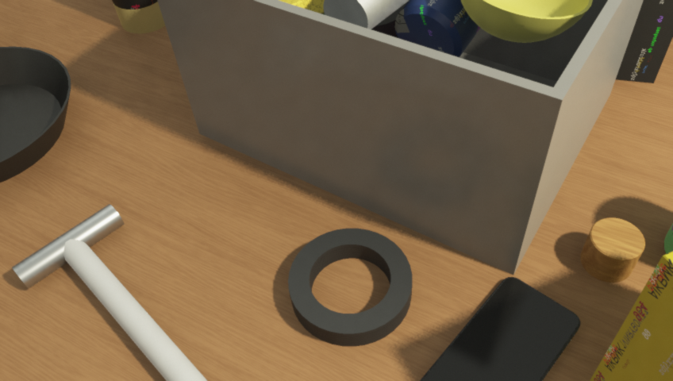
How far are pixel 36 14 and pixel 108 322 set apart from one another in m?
0.587

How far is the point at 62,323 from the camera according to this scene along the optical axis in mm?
591

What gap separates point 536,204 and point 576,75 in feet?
0.419

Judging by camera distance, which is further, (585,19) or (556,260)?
(585,19)

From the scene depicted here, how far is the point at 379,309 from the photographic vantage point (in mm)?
552

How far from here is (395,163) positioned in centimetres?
58.0

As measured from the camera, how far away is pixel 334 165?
2.092 ft

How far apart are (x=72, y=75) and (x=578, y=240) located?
2.209ft

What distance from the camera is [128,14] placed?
87.7 centimetres

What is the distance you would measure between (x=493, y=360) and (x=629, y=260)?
0.155 m

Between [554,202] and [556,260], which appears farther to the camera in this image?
[554,202]

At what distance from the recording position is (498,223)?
555mm

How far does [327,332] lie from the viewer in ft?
1.791

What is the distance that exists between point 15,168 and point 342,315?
42.7cm

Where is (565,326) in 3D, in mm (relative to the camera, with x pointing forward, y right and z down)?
(548, 202, 120)

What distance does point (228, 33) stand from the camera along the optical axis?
0.587 meters

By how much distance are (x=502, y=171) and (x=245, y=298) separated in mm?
268

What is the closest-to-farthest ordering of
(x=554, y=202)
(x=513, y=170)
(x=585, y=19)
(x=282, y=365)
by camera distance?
(x=513, y=170) → (x=282, y=365) → (x=554, y=202) → (x=585, y=19)

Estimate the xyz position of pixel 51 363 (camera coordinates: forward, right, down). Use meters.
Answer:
(0.564, -0.259, 0.157)

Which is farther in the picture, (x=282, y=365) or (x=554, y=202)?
(x=554, y=202)

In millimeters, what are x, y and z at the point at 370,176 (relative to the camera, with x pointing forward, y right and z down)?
(616, 33, -14)

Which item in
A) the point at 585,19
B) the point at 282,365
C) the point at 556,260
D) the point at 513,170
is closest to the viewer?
the point at 513,170

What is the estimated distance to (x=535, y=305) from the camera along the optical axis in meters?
0.563
